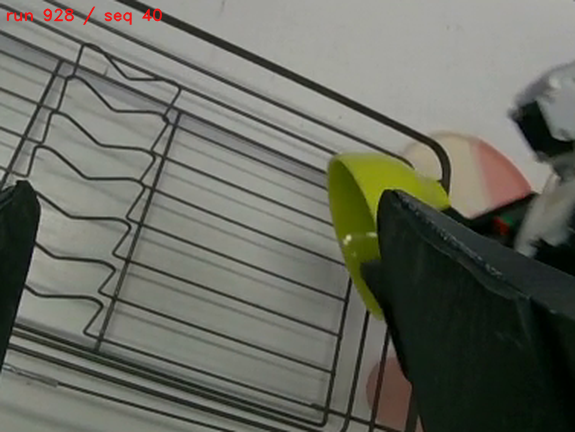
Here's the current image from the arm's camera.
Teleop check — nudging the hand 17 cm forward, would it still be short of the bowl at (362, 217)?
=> no
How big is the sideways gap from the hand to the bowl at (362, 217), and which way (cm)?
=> right by 8.5
